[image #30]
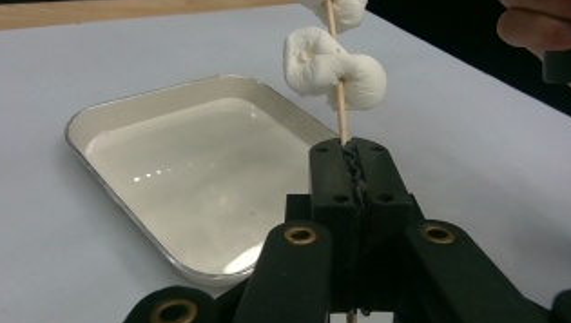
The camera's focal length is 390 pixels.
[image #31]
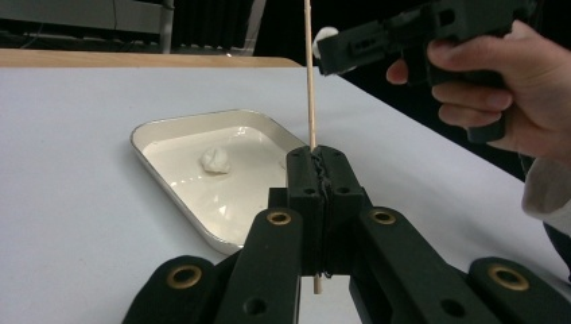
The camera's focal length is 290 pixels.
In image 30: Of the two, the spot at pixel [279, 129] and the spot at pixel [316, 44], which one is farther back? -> The spot at pixel [279, 129].
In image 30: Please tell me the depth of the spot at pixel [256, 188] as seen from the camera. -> About 25.0 centimeters.
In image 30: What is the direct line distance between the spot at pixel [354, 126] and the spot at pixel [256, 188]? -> About 12.5 centimeters.
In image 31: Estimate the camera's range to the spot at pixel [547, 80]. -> About 17.7 centimeters.
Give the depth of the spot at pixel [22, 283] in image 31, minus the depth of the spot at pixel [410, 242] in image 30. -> 7.2 centimeters.
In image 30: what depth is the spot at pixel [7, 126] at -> About 24.9 centimeters.
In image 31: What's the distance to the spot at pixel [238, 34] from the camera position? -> About 238.1 centimeters.
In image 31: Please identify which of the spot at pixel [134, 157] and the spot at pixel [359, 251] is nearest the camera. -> The spot at pixel [359, 251].
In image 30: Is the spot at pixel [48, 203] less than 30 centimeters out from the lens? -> Yes.
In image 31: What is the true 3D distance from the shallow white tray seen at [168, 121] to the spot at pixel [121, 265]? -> About 13.6 centimeters.
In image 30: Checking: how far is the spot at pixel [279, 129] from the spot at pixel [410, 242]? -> About 23.7 centimeters.
